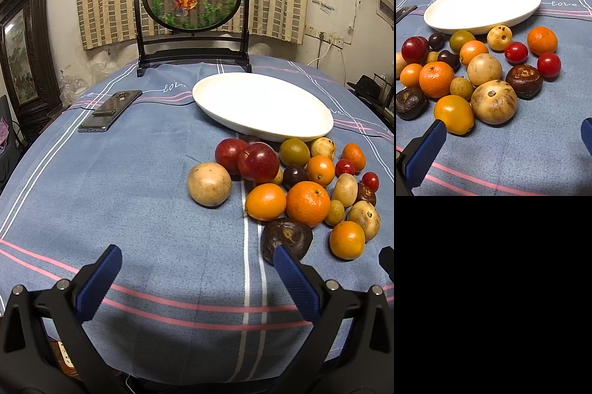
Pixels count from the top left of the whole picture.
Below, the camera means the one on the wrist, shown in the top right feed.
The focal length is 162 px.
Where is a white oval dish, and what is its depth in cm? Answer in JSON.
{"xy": [482, 7], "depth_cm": 34.9}
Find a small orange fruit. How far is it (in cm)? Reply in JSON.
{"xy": [453, 114], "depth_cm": 13.6}
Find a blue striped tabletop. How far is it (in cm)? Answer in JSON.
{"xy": [569, 86], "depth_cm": 18.9}
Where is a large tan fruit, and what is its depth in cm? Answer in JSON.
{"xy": [494, 101], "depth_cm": 14.4}
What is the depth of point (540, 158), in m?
0.128
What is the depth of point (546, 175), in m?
0.115
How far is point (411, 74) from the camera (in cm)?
17.8
